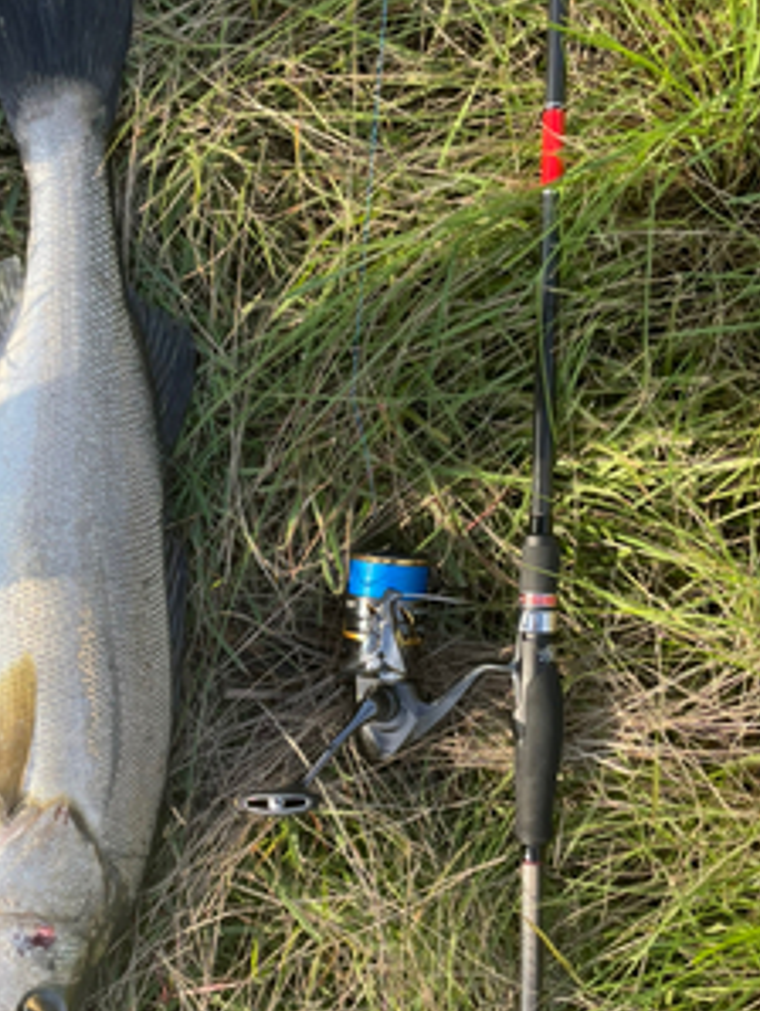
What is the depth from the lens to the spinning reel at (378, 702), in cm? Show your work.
Edges: (268, 818), (487, 662)
Actual size across the view ~ 15.0 cm
Apparent size = sqrt((487 - 268)**2 + (818 - 662)**2) = 269 px
Focal length ~ 1220 px
Depth = focal length * actual size / apparent size = 1220 * 15.0 / 269 = 68.0 cm
